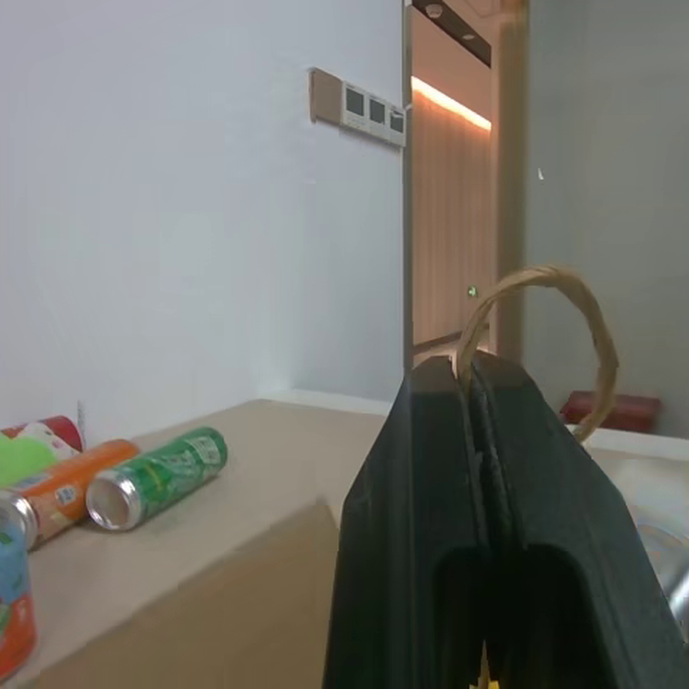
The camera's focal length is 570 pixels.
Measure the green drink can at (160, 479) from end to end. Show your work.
Physical size ≈ 14.4 cm
Opposite edges: (90, 512), (227, 449)
Size in the image = √((227 - 90)² + (512 - 449)²) = 151 px
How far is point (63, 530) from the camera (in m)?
0.488
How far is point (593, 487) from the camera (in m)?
0.065
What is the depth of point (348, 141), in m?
1.142
